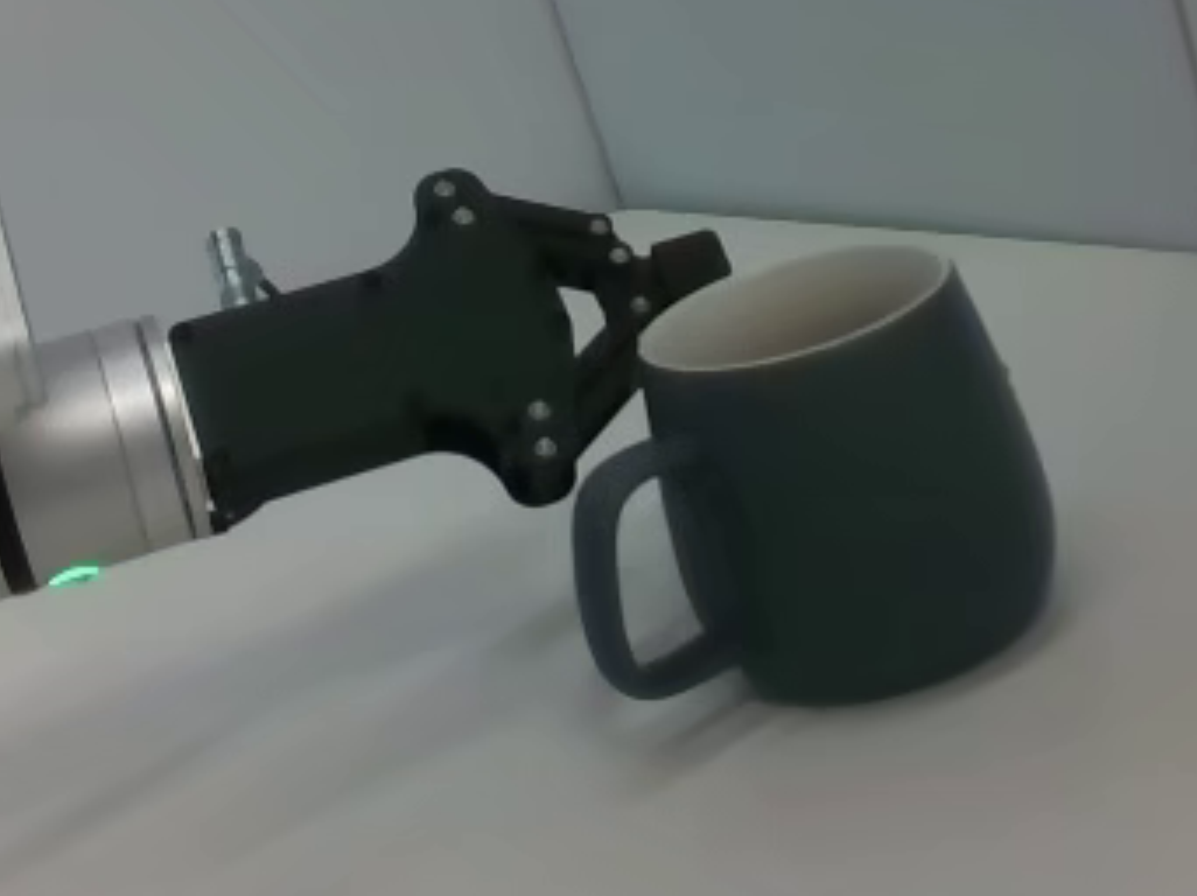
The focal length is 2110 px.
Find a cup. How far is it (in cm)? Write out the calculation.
Location: (841, 460)
Opposite edges: (574, 545), (1026, 432)
Size in pixels = √((1026 - 574)² + (545 - 432)²) = 466 px
Physical size ≈ 10.7 cm
Distance from the camera = focal length × physical size / size in pixels = 2110 × 10.7 / 466 = 48.4 cm
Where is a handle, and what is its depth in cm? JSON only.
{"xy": [600, 582], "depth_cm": 47.7}
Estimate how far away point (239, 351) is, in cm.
48.8
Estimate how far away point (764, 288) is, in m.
0.526
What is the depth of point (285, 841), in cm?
50.8
